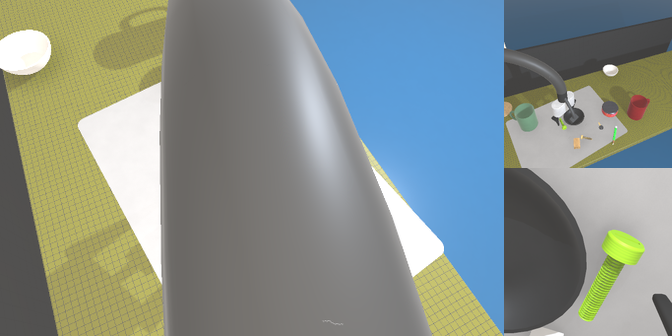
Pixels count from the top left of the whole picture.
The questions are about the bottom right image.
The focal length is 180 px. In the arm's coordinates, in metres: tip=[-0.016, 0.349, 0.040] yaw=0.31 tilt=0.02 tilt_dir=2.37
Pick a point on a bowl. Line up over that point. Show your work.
Bowl: at (509, 248)
Spot straight below the gripper: (571, 278)
Gap right in the picture ≈ -0.038 m
Gap up in the picture ≈ 0.012 m
Picture right, in the arm's axes = (cos(yaw), sin(yaw)) = (cos(0.31), sin(0.31)) = (0.952, 0.305)
Picture up, in the arm's axes = (-sin(yaw), cos(yaw)) = (-0.305, 0.952)
Move = gap right × picture right + gap up × picture up = -0.038 × (0.952, 0.305) + 0.012 × (-0.305, 0.952) = (-0.040, 0.000) m
New position = tip + move = (-0.016, 0.349) + (-0.040, 0.000) = (-0.056, 0.349) m
Distance to move = √((-0.040)² + 0.000²) = 0.040 m
Lined up before moving (within 0.02 m)? 0.040 ≥ 0.02, so no
